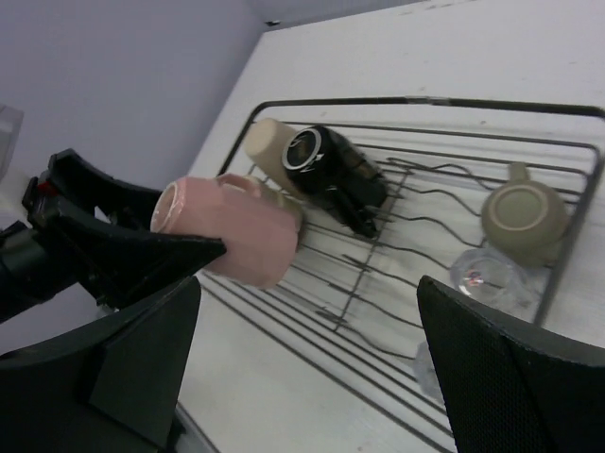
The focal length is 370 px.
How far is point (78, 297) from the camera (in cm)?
74.2
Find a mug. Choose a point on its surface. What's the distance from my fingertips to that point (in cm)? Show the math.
Where the fingertips would meet: at (306, 277), depth: about 14.9 cm
Mug: at (209, 208), depth: about 28.1 cm
Forward = object depth - fingertip depth = 28.1 - 14.9 = 13.2 cm
Right of the fingertips: about -7.5 cm
Down from the fingertips: about -3.6 cm
Straight-line distance = sqrt(forward^2 + right^2 + down^2) = sqrt(13.2^2 + (-7.5)^2 + (-3.6)^2) = 15.6 cm
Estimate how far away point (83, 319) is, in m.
0.76
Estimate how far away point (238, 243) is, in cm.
29.7
